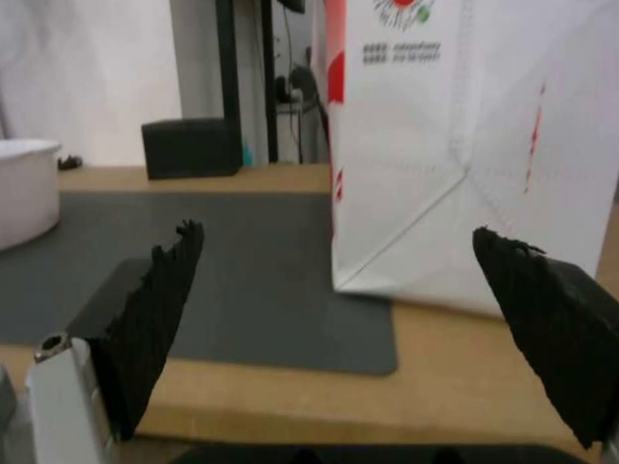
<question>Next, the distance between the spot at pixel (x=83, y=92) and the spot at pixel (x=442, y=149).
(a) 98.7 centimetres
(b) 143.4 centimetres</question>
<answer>(a) 98.7 centimetres</answer>
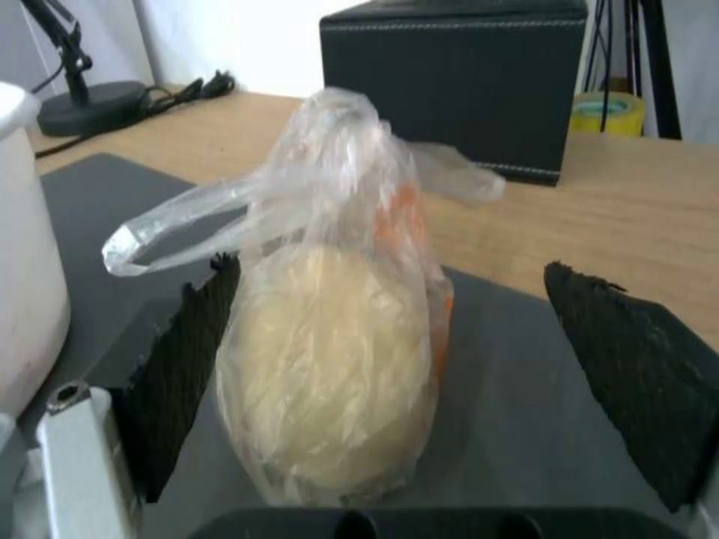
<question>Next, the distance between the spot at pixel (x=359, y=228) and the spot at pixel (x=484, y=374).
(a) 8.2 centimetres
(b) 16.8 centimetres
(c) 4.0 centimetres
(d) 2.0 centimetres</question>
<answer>(a) 8.2 centimetres</answer>
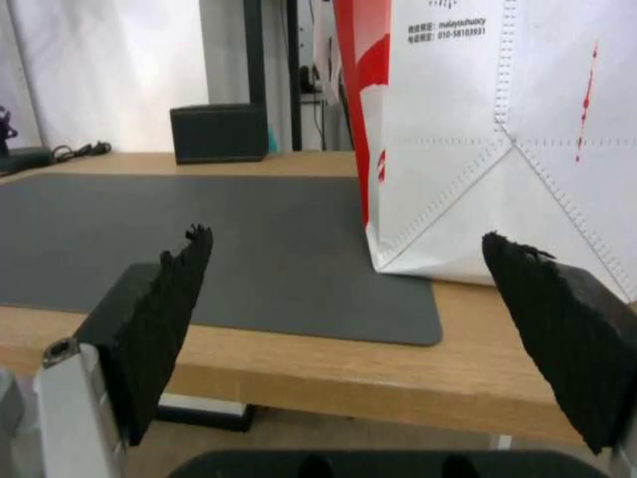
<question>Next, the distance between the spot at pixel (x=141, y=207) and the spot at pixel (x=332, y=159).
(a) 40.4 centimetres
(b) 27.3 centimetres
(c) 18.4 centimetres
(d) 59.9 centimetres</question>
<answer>(a) 40.4 centimetres</answer>
